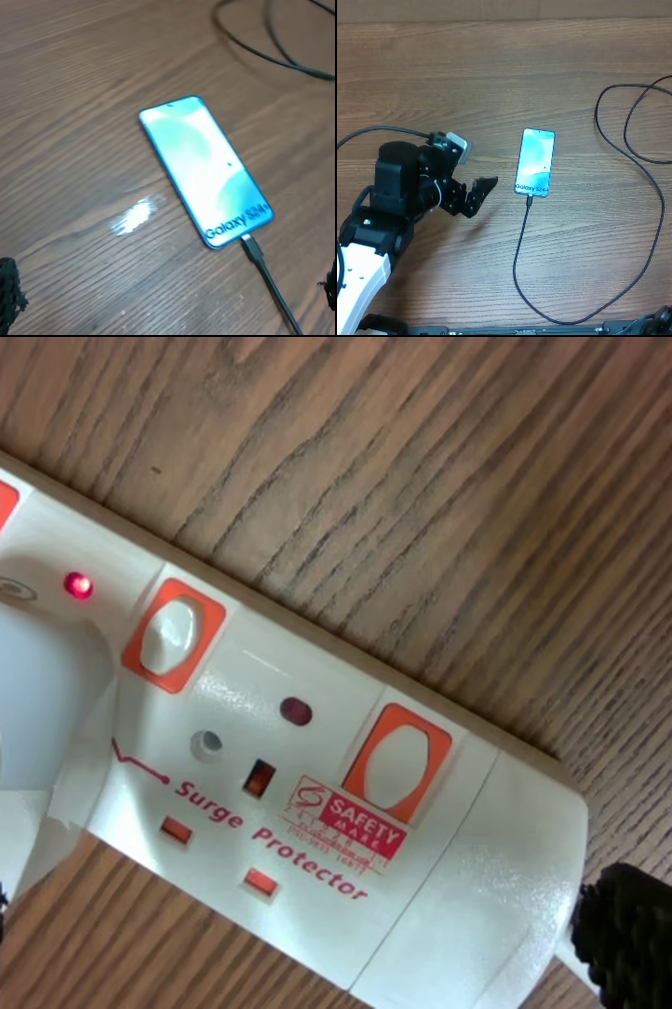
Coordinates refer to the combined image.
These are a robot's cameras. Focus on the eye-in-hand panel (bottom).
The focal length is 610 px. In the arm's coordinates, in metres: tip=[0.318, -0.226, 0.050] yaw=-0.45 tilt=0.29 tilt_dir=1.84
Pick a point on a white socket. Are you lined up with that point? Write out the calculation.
White socket: at (271, 767)
Spot straight below the gripper: (333, 806)
Offset right in the picture ≈ -0.013 m
Offset up in the picture ≈ 0.007 m
Picture right, in the arm's axes = (cos(yaw), sin(yaw)) = (cos(-0.45), sin(-0.45)) = (0.900, -0.435)
Picture up, in the arm's axes = (-sin(yaw), cos(yaw)) = (0.435, 0.900)
Move = offset right × picture right + offset up × picture up = -0.013 × (0.900, -0.435) + 0.007 × (0.435, 0.900) = (-0.009, 0.012) m
New position = tip + move = (0.318, -0.226) + (-0.009, 0.012) = (0.309, -0.214) m
Length of the move = √((-0.009)² + 0.012²) = 0.015 m
Lined up (within 0.02 m)? 0.015 < 0.02, so yes
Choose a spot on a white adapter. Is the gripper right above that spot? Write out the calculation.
White adapter: at (47, 683)
Spot straight below the gripper: (333, 806)
Offset right in the picture ≈ -0.047 m
Offset up in the picture ≈ 0.030 m
Picture right, in the arm's axes = (cos(yaw), sin(yaw)) = (cos(-0.45), sin(-0.45)) = (0.900, -0.435)
Picture up, in the arm's axes = (-sin(yaw), cos(yaw)) = (0.435, 0.900)
Move = offset right × picture right + offset up × picture up = -0.047 × (0.900, -0.435) + 0.030 × (0.435, 0.900) = (-0.029, 0.047) m
New position = tip + move = (0.318, -0.226) + (-0.029, 0.047) = (0.289, -0.179) m
Length of the move = √((-0.029)² + 0.047²) = 0.055 m
Lined up (within 0.02 m)? 0.055 ≥ 0.02, so no
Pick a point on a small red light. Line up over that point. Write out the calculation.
Small red light: at (77, 583)
Spot straight below the gripper: (333, 806)
Offset right in the picture ≈ -0.057 m
Offset up in the picture ≈ 0.045 m
Picture right, in the arm's axes = (cos(yaw), sin(yaw)) = (cos(-0.45), sin(-0.45)) = (0.900, -0.435)
Picture up, in the arm's axes = (-sin(yaw), cos(yaw)) = (0.435, 0.900)
Move = offset right × picture right + offset up × picture up = -0.057 × (0.900, -0.435) + 0.045 × (0.435, 0.900) = (-0.032, 0.065) m
New position = tip + move = (0.318, -0.226) + (-0.032, 0.065) = (0.286, -0.161) m
Length of the move = √((-0.032)² + 0.065²) = 0.072 m
Already lined up (within 0.02 m)? 0.072 ≥ 0.02, so no
